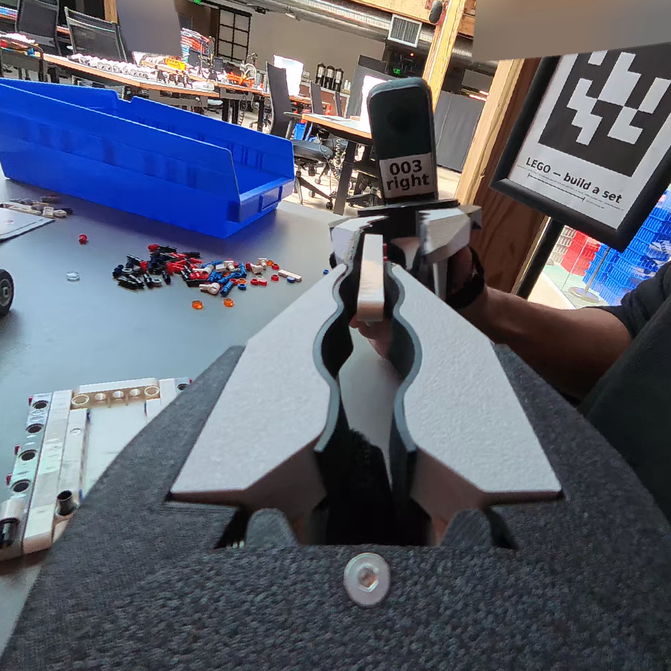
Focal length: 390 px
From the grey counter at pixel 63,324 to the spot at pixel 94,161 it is 26cm.
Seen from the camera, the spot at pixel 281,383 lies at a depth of 9cm.
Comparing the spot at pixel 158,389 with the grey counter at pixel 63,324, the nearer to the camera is the spot at pixel 158,389.
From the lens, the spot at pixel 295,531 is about 6cm away.
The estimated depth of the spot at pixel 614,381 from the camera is 26cm.
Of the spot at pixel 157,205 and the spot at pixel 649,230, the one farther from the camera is the spot at pixel 649,230.
